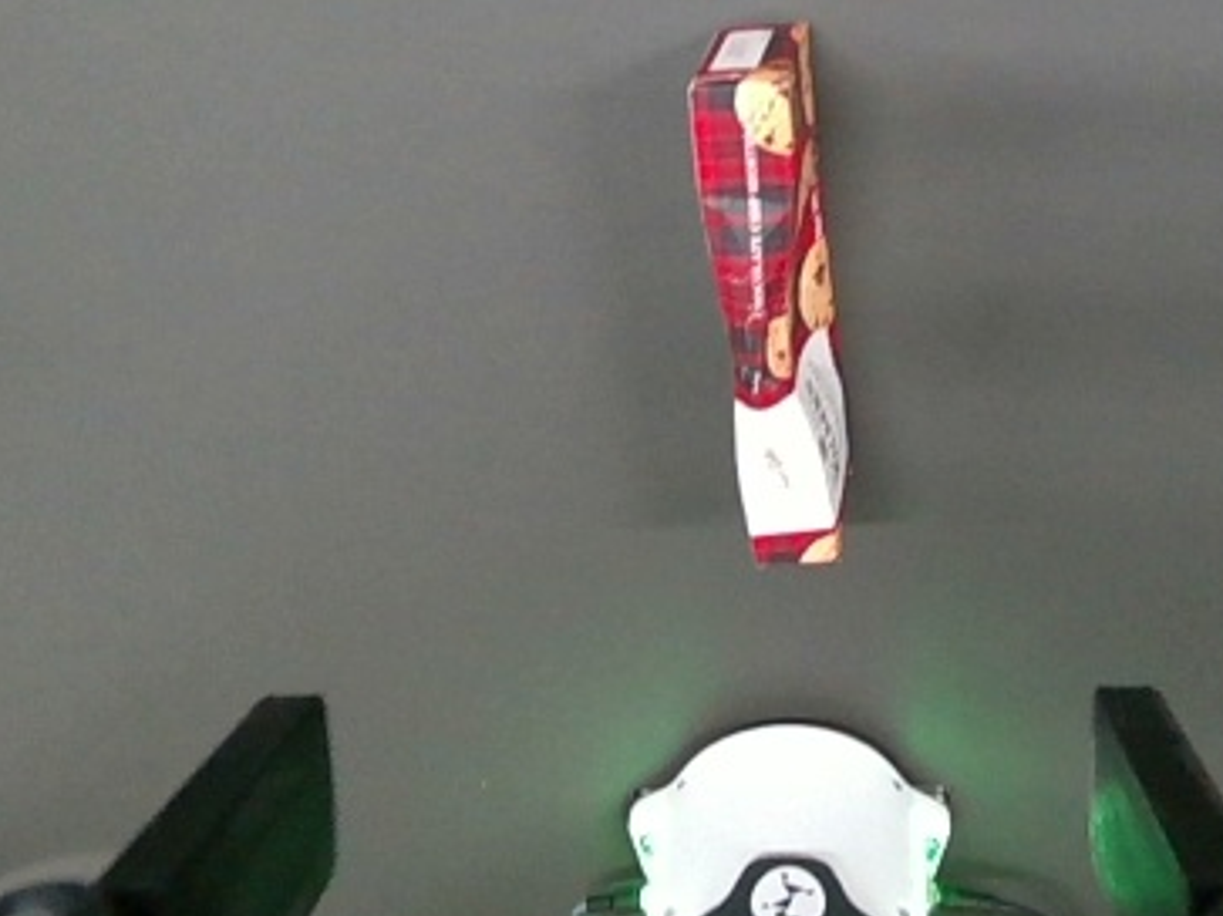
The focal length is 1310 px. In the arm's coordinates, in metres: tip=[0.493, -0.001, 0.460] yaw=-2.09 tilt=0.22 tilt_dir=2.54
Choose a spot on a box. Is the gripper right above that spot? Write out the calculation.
Box: at (756, 106)
Spot straight below the gripper: (782, 10)
Error right in the image ≈ -0.009 m
Error up in the image ≈ -0.020 m
Image right, in the arm's axes = (cos(yaw), sin(yaw)) = (cos(-2.09), sin(-2.09)) = (-0.496, -0.868)
Image up, in the arm's axes = (-sin(yaw), cos(yaw)) = (0.868, -0.496)
Move = error right × image right + error up × image up = -0.009 × (-0.496, -0.868) + (-0.020) × (0.868, -0.496) = (-0.013, 0.018) m
Target = tip + move = (0.493, -0.001) + (-0.013, 0.018) = (0.480, 0.017) m
Distance to move = √((-0.013)² + 0.018²) = 0.022 m
Lined up (within 0.02 m)? 0.022 ≥ 0.02, so no
